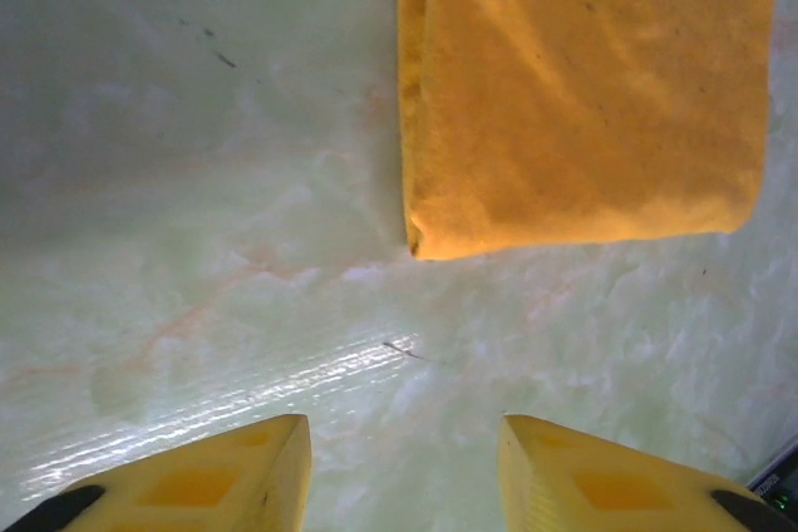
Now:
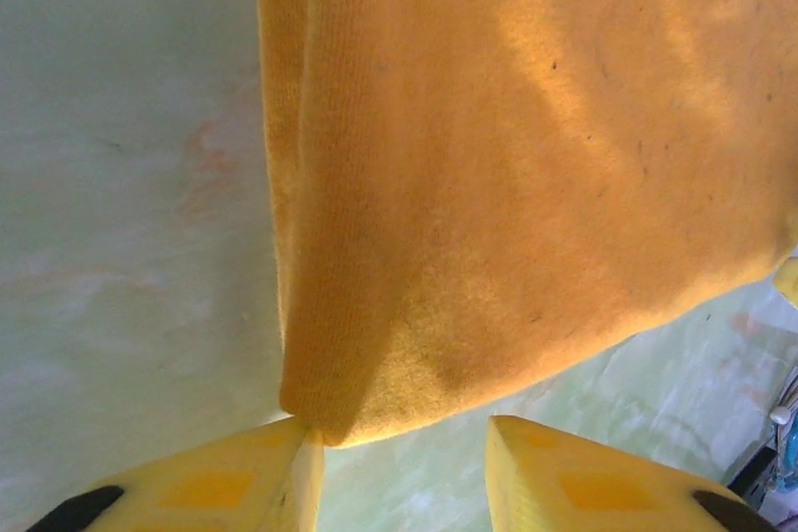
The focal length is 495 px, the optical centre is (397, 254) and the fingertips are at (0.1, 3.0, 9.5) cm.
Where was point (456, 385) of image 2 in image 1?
[497, 220]
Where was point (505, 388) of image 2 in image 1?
[526, 234]
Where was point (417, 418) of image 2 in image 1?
[477, 239]
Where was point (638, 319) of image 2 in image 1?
[611, 214]
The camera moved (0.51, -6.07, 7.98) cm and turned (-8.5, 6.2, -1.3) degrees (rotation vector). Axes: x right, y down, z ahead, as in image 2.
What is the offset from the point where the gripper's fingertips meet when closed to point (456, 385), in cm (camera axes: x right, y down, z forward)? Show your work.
Same point in image 1: (497, 220)
Lens distortion: small
Corrected for the turn = (497, 220) rotated by (8.5, -6.2, 1.3) degrees = (445, 148)
Disparity in y = 148 − 385 = -237 px
Pixels from centre = 148 − 254 = -106 px
Depth = (focal length × move down − pixels from centre × move ahead) / disparity = (495 × (-6.07) − (-106) × 7.98) / (-237) = (-3004.65 − (-845.88)) / (-237) = -2158.77 / (-237) = 9.1 cm
Right of the camera = (x − centre x) × depth / focal length = (456 − 397) × 9.1 / 495 = 1.1 cm
Down from the camera = (y − centre y) × depth / focal length = (385 − 254) × 9.1 / 495 = 2.4 cm
Offset = (right, down, depth) − fingertips = (1.1, 2.4, 9.1) − (0.1, 3.0, 9.5) = (1.0, -0.6, -0.4) cm
Is that point where the fingertips would close? yes
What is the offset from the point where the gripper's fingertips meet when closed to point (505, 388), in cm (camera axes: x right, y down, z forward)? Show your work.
Same point in image 1: (526, 234)
Lens distortion: small
Corrected for the turn = (526, 234) rotated by (8.5, -6.2, 1.3) degrees = (473, 163)
Disparity in y = 163 − 388 = -225 px
Pixels from centre = 163 − 254 = -91 px
Depth = (focal length × move down − pixels from centre × move ahead) / disparity = (495 × (-6.07) − (-91) × 7.98) / (-225) = (-3004.65 − (-726.18)) / (-225) = -2278.47 / (-225) = 10.1 cm
Right of the camera = (x − centre x) × depth / focal length = (505 − 397) × 10.1 / 495 = 2.2 cm
Down from the camera = (y − centre y) × depth / focal length = (388 − 254) × 10.1 / 495 = 2.7 cm
Offset = (right, down, depth) − fingertips = (2.2, 2.7, 10.1) − (0.1, 3.0, 9.5) = (2.1, -0.3, 0.6) cm
Is that point where the fingertips would close? maybe
